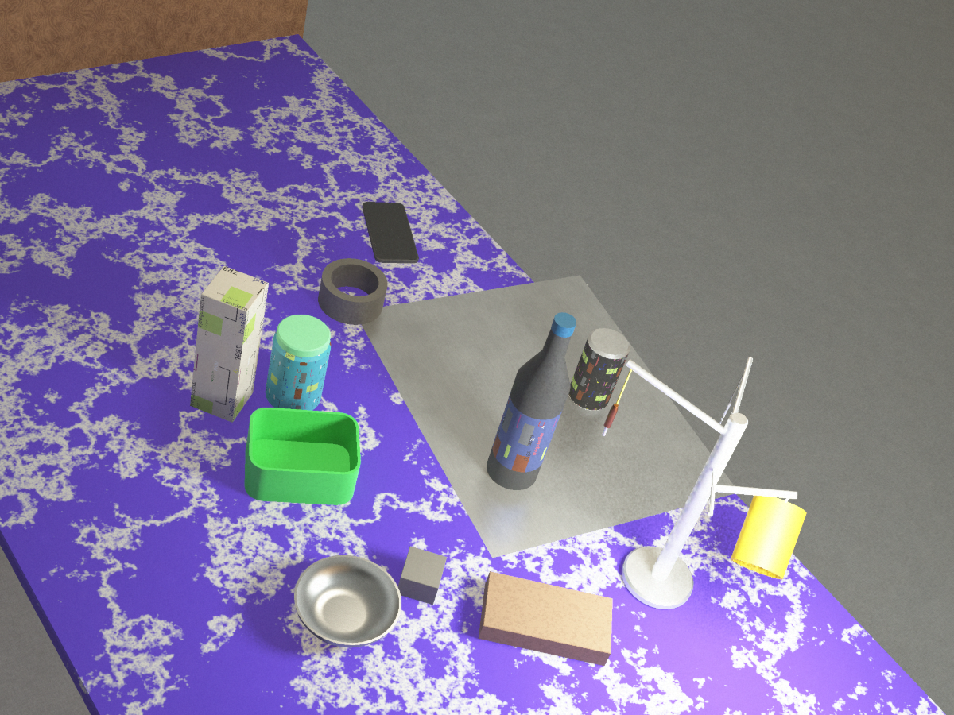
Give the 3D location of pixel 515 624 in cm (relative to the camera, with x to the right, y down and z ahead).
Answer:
(4.9, 34.2, 168.2)

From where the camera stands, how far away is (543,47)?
4537 mm

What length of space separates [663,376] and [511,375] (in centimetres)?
144.2

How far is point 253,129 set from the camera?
237.9cm

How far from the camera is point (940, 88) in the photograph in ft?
16.295

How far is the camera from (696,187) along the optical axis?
4.112 metres

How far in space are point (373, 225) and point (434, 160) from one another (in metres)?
1.707

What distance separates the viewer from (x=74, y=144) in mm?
2235

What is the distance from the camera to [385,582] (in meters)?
1.690

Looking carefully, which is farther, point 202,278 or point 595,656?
point 202,278

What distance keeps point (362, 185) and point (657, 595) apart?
0.944 m

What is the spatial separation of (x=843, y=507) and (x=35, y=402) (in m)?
2.096

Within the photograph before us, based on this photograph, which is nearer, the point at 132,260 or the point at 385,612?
the point at 385,612

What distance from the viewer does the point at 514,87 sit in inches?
169.49

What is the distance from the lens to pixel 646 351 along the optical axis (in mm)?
3493

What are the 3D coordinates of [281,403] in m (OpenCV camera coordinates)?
(-0.280, 0.067, 1.881)

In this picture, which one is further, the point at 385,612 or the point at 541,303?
the point at 541,303
